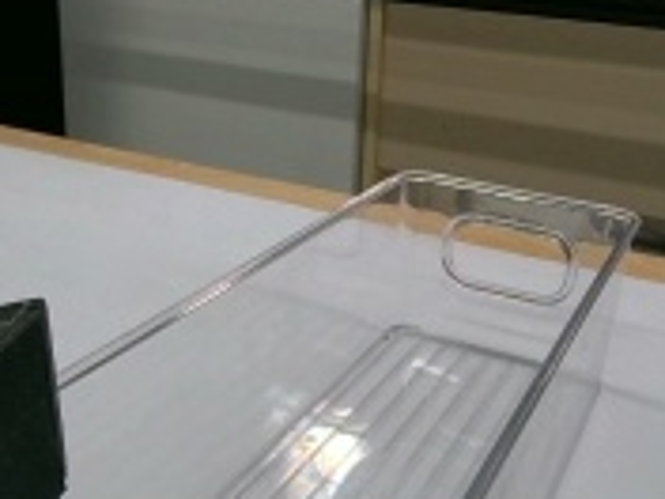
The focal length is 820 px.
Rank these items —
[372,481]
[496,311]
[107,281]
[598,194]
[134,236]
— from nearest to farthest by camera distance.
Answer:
[372,481] → [496,311] → [107,281] → [134,236] → [598,194]

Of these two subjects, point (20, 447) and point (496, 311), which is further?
point (496, 311)

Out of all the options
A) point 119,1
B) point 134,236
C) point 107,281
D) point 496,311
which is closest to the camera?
point 496,311

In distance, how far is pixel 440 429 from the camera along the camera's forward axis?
29.5cm

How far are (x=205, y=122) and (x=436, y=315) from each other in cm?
148.2

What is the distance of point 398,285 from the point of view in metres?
0.35

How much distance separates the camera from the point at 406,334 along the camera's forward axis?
359 mm

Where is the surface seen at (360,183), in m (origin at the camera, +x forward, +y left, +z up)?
(1.667, -0.059, 0.133)

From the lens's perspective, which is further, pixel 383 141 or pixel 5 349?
pixel 383 141

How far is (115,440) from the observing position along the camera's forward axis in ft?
0.68

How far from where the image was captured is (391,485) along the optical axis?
26.3 centimetres

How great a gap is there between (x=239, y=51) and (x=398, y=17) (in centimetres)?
34.6

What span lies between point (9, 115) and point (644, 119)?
1.22m

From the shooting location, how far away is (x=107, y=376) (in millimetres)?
200

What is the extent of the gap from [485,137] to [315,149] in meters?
0.35

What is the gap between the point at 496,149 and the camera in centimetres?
153.5

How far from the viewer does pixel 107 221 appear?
48.3 centimetres

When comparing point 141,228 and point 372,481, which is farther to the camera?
point 141,228

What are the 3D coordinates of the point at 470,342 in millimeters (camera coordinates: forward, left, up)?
(350, -60, -40)

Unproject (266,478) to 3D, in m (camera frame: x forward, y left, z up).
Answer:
(0.265, 0.021, -0.074)

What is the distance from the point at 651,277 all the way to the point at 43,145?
1.638 ft

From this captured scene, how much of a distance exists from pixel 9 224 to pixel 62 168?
11.5cm

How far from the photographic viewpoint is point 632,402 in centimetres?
31.7
